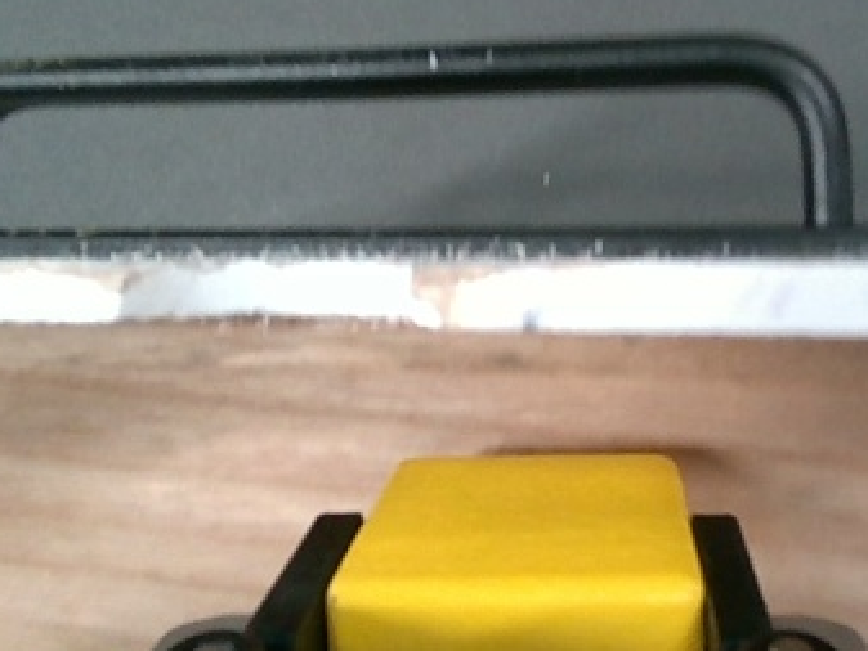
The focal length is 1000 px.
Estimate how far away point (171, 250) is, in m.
0.153
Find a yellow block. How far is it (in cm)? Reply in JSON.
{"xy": [516, 595], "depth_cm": 12.8}
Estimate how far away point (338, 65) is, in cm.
16.5
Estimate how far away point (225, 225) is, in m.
0.324
